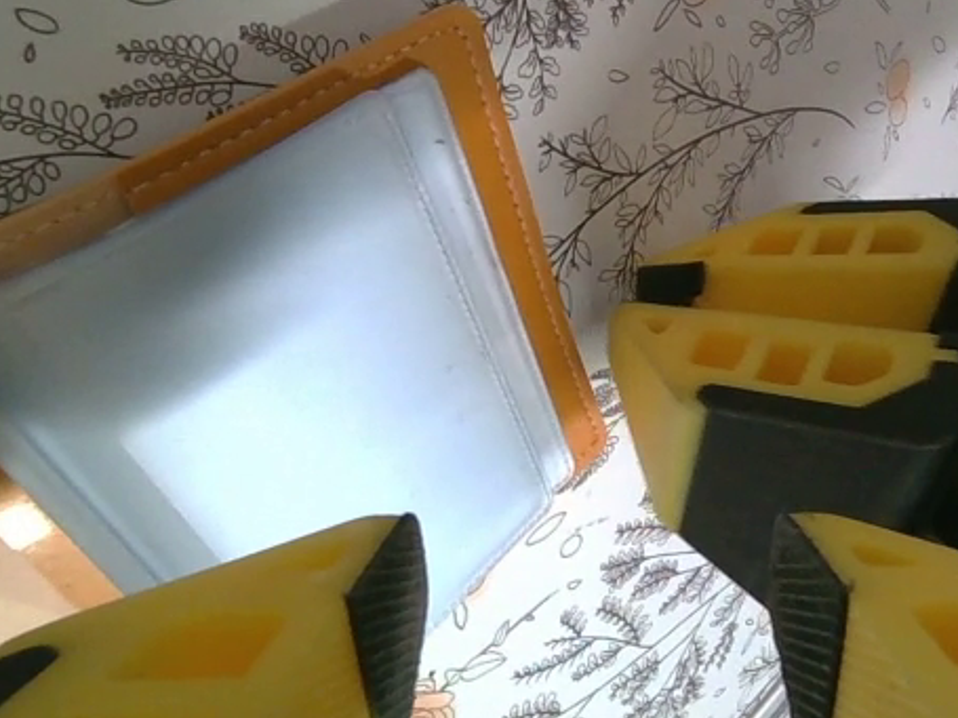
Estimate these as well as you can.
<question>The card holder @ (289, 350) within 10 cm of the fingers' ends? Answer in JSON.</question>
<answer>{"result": true}</answer>
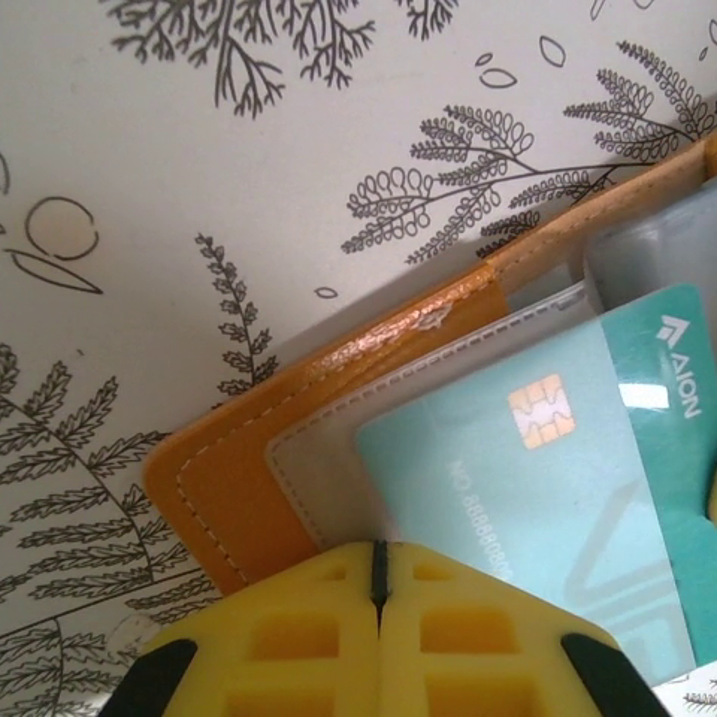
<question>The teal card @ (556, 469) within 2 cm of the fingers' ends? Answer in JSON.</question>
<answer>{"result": false}</answer>
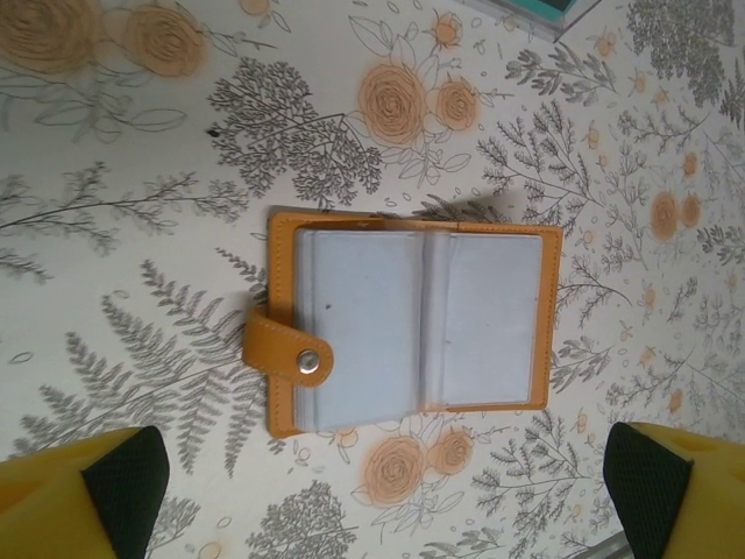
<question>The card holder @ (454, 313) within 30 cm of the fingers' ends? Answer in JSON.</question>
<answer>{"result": true}</answer>
